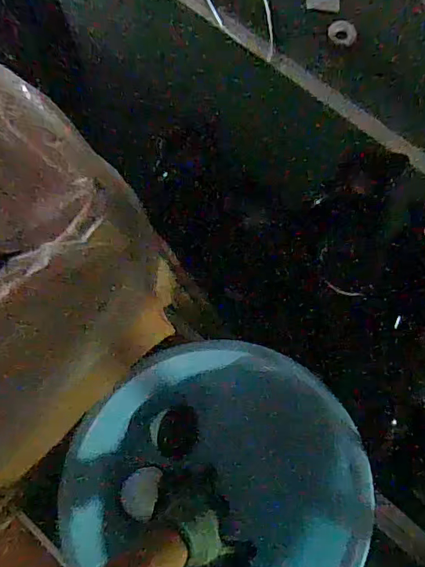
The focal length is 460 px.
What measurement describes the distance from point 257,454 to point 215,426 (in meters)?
0.07

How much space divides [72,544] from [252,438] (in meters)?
0.26

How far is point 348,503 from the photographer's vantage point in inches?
21.13

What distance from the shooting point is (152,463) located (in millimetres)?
616

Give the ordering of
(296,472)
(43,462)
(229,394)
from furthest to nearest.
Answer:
(229,394)
(296,472)
(43,462)

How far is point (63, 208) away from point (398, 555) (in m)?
0.66

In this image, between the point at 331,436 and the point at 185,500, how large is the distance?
8.42 inches

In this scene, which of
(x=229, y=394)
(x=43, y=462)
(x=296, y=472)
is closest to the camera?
(x=43, y=462)

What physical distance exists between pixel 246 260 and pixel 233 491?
0.33 meters

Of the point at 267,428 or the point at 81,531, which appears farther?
the point at 267,428

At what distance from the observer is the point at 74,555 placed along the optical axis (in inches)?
21.12

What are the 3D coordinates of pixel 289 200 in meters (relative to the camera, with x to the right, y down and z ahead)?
(0.110, -0.116, 0.663)

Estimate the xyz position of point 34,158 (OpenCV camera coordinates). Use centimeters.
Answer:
(-13.6, -9.4, 37.5)

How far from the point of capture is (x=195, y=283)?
2.208ft

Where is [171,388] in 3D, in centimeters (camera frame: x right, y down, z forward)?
(-5.9, 15.0, 65.0)

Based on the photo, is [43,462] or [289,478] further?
[289,478]

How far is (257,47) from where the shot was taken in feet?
3.31

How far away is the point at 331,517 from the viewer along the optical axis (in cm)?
54.2

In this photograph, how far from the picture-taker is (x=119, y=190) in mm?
451

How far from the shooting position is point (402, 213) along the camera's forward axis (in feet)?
1.97

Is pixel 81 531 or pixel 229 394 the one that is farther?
pixel 229 394

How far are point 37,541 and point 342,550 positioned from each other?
359mm

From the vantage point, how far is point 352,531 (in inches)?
20.56
